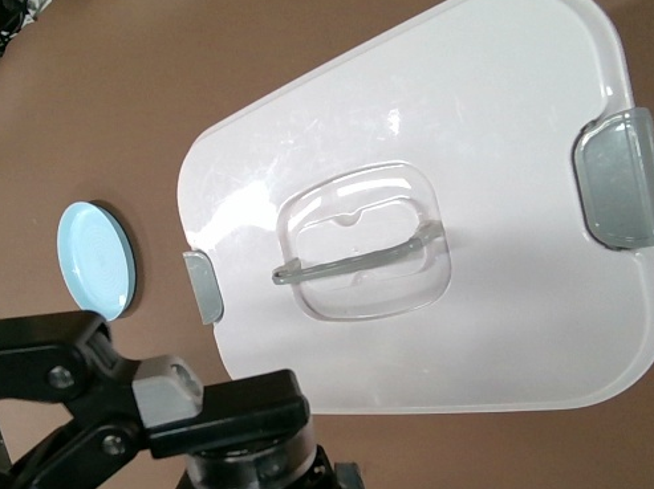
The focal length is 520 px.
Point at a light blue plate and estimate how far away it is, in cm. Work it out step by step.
Location: (94, 251)
Opposite edges: (77, 203), (115, 317)
Apparent size = √((115 - 77)² + (317 - 203)²) = 120 px
True size ≈ 18.0 cm
Depth = focal length · true size / apparent size = 520 · 18.0 / 120 = 78.0 cm
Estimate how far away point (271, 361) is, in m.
0.416
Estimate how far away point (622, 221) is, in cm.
25.0
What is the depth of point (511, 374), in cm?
30.2
